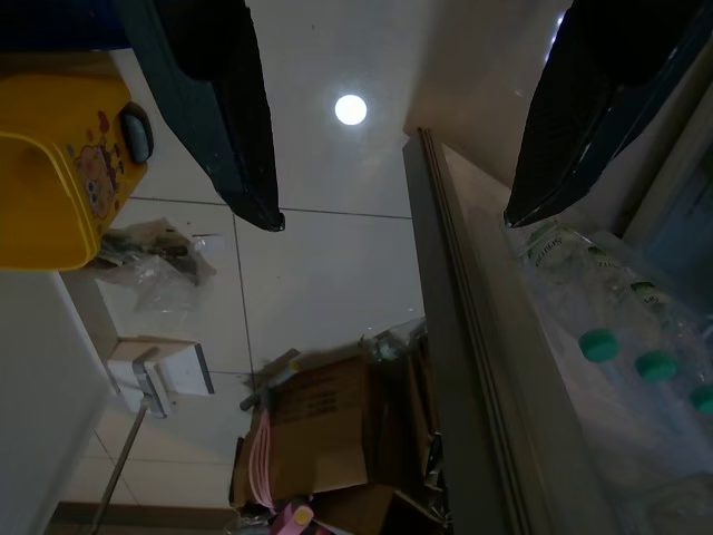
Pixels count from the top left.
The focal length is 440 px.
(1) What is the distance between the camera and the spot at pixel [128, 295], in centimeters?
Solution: 114.9 cm
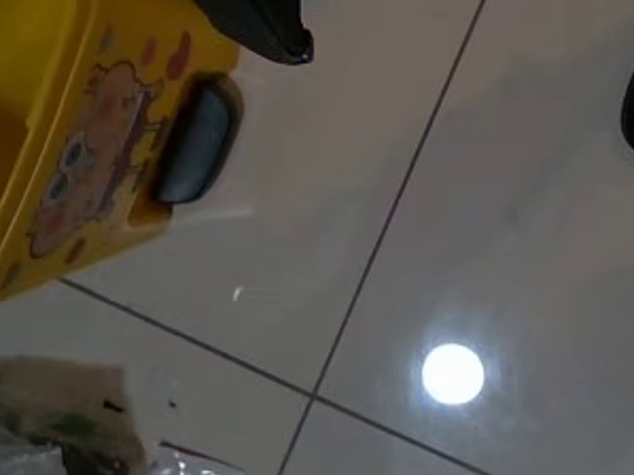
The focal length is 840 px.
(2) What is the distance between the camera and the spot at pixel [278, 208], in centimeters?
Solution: 69.3 cm
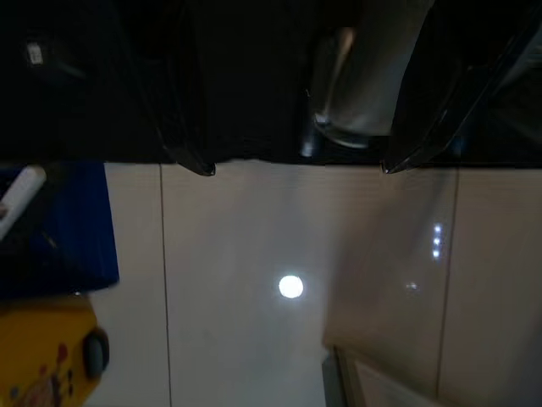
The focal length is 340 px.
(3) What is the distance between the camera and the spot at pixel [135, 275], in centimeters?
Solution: 73.6 cm
